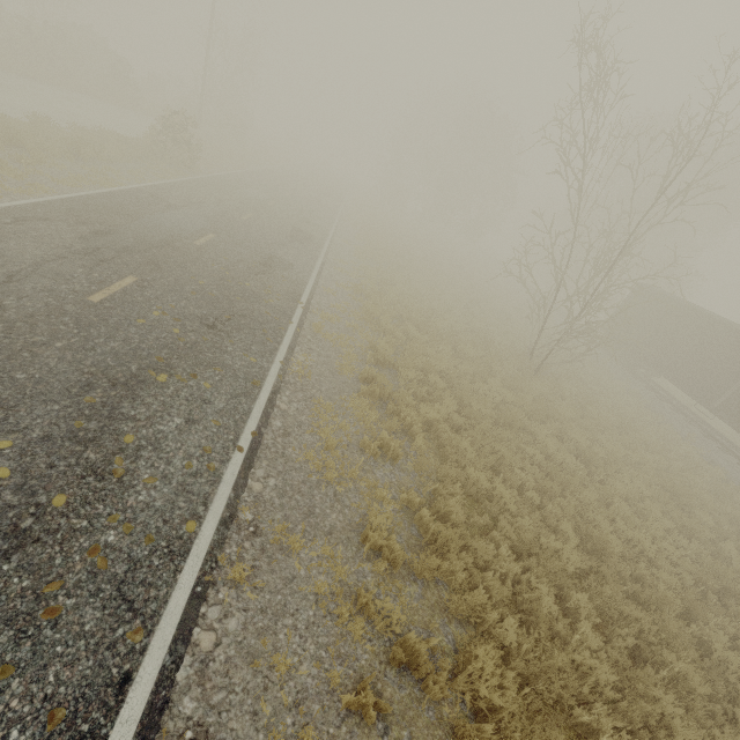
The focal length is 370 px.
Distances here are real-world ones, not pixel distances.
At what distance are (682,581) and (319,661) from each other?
866 centimetres

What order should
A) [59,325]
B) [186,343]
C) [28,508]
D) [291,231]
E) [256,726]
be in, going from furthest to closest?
[291,231] > [186,343] > [59,325] > [28,508] > [256,726]

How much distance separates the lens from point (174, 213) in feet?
42.3

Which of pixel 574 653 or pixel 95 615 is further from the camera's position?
pixel 574 653

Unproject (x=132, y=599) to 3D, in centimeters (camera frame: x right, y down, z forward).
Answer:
(-237, 229, 369)

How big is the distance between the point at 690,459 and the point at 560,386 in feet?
19.9

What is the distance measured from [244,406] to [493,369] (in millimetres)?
9891

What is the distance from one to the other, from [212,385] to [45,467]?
268 cm

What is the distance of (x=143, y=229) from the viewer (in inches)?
422

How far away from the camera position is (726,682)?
6.34 m

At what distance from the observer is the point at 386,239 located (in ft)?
86.5

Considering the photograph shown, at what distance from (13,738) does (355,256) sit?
63.7 ft

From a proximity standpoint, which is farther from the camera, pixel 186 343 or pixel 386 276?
pixel 386 276

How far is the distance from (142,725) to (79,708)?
0.52 m

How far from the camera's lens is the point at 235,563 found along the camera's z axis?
178 inches

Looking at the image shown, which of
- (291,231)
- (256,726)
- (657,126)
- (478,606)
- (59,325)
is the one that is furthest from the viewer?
(657,126)

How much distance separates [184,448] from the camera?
5352 millimetres

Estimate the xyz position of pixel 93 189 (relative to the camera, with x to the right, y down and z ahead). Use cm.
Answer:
(-913, -597, 1220)

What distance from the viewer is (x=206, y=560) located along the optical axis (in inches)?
170

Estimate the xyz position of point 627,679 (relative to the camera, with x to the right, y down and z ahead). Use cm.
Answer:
(404, 486, 581)

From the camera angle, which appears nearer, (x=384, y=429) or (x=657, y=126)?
(x=384, y=429)

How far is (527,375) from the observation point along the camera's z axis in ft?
50.4
